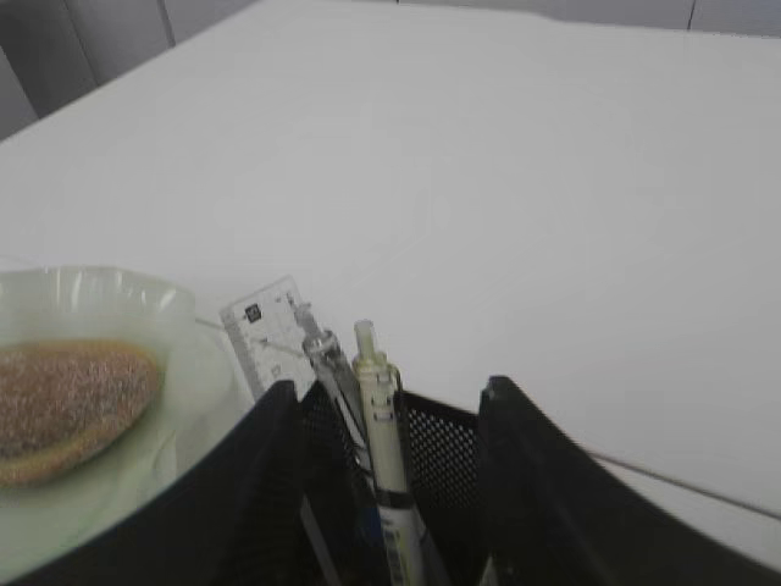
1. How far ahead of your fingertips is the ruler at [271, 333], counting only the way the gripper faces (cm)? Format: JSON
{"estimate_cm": 6.1}
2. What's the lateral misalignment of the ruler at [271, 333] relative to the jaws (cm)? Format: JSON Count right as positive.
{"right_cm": -3.5}
